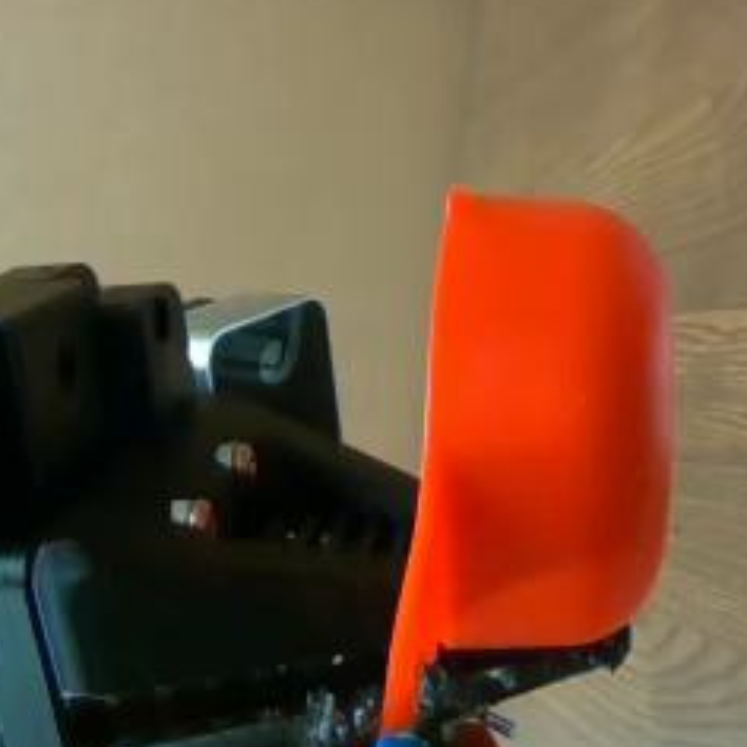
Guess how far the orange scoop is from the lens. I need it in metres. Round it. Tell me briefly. About 0.10 m.
